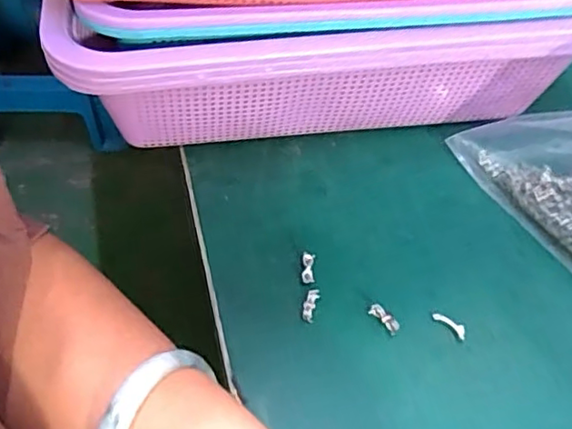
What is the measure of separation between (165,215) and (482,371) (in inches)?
38.88

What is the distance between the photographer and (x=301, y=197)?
331 millimetres

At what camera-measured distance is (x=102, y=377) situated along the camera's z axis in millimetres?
224

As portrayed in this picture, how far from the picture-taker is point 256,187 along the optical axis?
33.0 centimetres

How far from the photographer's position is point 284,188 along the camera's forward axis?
33.4 cm

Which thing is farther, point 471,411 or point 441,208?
point 441,208

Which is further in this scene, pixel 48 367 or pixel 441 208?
pixel 441 208

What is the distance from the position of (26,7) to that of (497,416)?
129.6 centimetres

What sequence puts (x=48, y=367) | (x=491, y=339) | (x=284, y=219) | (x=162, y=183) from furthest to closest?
(x=162, y=183) > (x=284, y=219) > (x=491, y=339) > (x=48, y=367)

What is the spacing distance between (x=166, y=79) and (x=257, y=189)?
9.1cm

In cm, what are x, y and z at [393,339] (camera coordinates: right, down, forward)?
(4.7, 5.4, 28.6)

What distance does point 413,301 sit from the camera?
0.30 meters

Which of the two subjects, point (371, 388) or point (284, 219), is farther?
point (284, 219)

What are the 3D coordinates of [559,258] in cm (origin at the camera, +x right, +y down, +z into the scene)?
(13.6, 2.0, 32.5)

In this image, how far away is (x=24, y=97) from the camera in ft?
3.81

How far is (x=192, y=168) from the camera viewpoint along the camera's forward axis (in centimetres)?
33.3

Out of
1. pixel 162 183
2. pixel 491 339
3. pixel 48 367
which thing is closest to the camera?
pixel 48 367

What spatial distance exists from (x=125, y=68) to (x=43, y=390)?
0.14 metres

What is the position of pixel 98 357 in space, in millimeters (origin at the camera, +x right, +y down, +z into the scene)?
(-72, 54, 229)

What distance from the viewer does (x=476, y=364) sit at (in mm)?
283

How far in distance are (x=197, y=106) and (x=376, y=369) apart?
5.81 inches

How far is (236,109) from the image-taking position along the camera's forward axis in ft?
1.01

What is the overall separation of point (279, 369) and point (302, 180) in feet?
0.36
